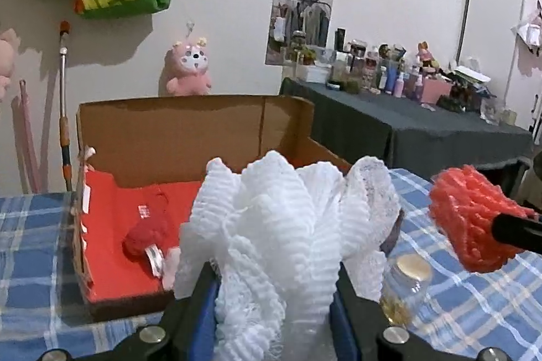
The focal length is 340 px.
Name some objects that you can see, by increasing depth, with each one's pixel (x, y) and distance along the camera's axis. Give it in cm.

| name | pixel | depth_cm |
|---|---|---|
| glass jar | [407, 277] | 27.1 |
| cardboard box | [143, 142] | 47.1 |
| pink plush toy | [188, 63] | 115.7 |
| glass jar | [357, 53] | 126.4 |
| glass jar | [339, 74] | 137.5 |

